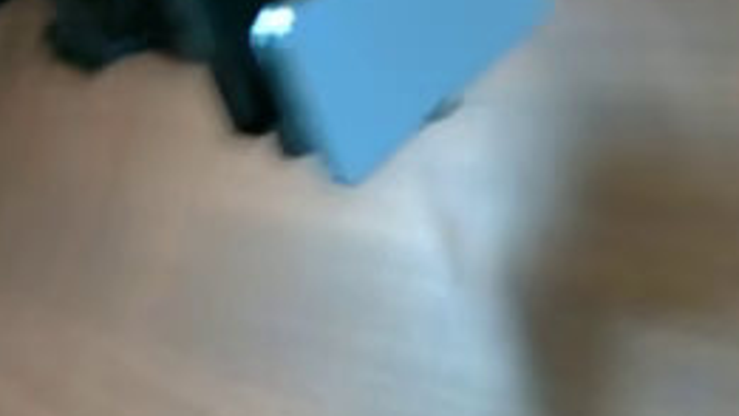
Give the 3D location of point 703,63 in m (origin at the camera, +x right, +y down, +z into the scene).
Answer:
(0.198, -0.086, 0.525)

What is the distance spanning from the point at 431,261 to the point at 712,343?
0.193m

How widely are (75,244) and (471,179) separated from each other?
0.377m

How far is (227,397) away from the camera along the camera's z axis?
2.128ft

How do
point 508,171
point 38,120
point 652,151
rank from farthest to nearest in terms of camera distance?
point 38,120 → point 508,171 → point 652,151

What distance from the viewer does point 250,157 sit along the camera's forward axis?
727 mm

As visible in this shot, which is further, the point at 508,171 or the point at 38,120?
the point at 38,120

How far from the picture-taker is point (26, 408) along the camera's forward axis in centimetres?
77.2

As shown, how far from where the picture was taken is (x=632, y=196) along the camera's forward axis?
520 millimetres

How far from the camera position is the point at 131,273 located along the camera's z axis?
759 mm

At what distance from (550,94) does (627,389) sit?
0.201 m

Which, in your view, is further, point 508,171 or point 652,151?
point 508,171

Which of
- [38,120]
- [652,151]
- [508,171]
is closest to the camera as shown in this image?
[652,151]

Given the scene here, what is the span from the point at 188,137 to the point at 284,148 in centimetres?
39.0

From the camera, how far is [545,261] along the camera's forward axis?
539mm

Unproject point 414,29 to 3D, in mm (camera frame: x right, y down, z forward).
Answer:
(19, -67, 355)

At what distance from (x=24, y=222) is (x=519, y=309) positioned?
51.0 cm

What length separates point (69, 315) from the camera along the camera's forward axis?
785mm

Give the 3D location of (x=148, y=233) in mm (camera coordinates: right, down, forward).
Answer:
(-167, 21, 765)

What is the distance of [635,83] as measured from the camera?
0.547 meters

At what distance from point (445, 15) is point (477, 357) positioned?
9.60 inches

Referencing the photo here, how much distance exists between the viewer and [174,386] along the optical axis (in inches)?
26.93
